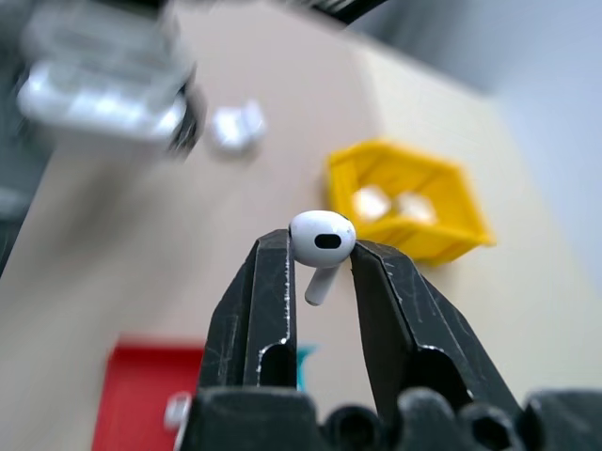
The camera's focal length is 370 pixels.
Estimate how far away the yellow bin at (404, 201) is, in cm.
41.6
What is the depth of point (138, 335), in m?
0.263
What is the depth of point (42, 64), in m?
0.124
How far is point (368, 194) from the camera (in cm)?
42.3
